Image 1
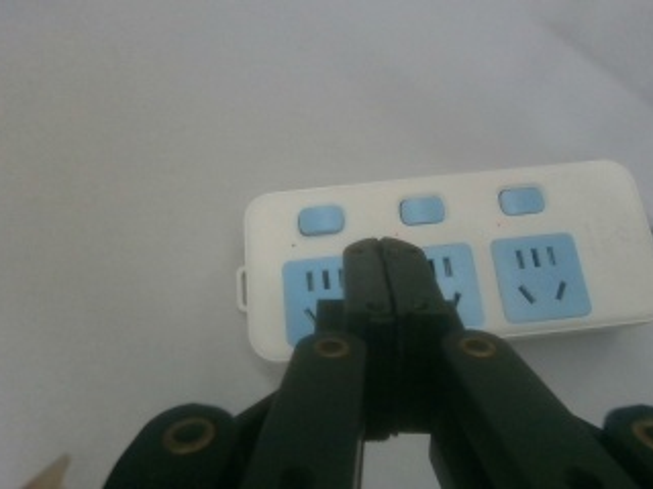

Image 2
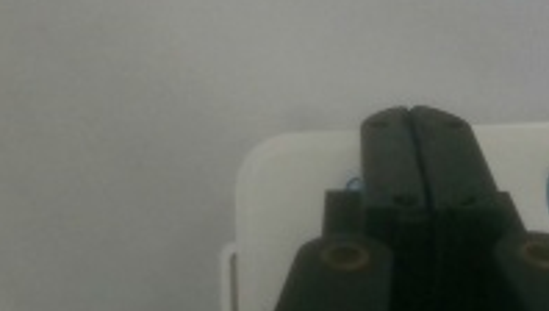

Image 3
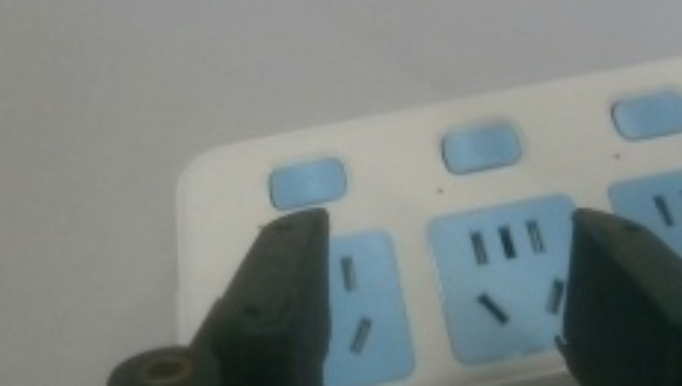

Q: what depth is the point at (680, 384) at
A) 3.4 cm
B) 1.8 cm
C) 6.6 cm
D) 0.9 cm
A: C) 6.6 cm
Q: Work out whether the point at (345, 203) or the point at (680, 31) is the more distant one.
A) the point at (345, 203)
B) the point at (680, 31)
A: B) the point at (680, 31)
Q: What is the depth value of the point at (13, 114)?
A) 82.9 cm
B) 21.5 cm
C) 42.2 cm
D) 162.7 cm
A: B) 21.5 cm
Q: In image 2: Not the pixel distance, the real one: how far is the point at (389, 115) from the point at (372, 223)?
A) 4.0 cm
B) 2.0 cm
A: A) 4.0 cm
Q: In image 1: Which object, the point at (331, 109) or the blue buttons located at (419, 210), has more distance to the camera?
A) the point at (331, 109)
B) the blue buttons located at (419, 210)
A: A) the point at (331, 109)
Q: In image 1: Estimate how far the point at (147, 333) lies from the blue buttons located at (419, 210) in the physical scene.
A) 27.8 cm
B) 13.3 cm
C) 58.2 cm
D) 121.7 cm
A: B) 13.3 cm
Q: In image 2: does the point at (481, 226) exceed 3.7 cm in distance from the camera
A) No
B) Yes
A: B) Yes
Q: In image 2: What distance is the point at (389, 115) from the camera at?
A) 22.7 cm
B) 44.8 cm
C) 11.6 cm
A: C) 11.6 cm
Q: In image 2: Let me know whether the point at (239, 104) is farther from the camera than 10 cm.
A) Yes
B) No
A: A) Yes
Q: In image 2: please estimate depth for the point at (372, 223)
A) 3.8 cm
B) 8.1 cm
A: B) 8.1 cm
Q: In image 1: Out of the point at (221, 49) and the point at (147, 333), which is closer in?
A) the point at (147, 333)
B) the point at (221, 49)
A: A) the point at (147, 333)
